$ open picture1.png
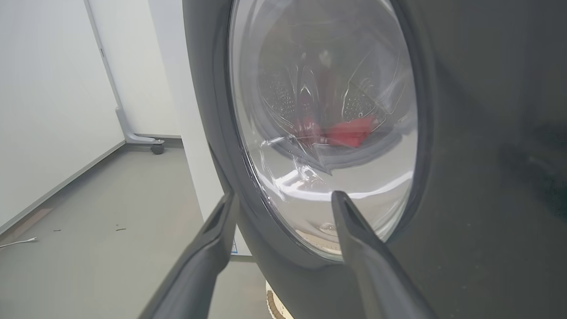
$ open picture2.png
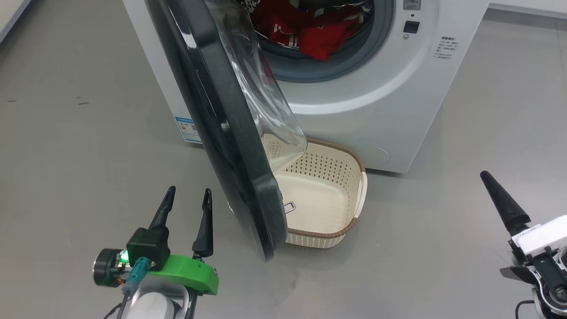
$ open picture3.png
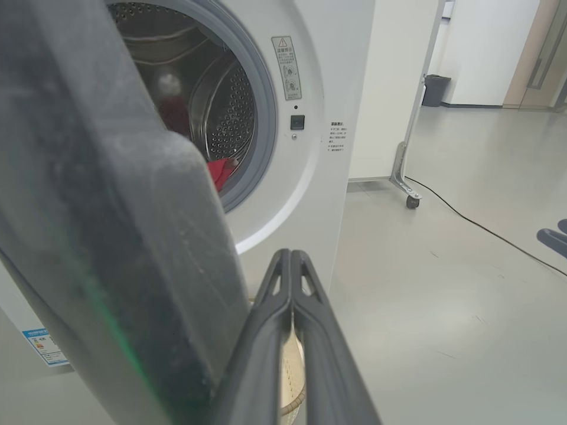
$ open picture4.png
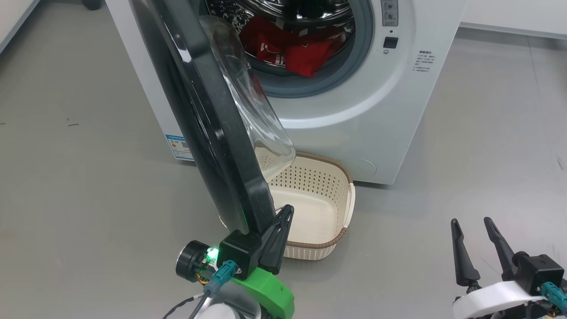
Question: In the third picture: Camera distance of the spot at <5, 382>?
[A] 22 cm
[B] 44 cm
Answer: B

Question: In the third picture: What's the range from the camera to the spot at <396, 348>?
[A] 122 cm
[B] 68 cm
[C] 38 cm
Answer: B

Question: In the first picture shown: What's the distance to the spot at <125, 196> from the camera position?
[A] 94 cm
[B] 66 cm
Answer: B

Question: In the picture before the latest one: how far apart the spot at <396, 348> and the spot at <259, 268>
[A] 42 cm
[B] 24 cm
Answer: A

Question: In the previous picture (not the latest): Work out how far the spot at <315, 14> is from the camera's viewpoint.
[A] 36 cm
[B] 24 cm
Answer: A

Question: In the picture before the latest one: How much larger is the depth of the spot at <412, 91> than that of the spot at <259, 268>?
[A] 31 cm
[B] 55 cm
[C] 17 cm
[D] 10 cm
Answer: B

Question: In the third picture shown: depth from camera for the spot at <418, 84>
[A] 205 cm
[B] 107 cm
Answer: B

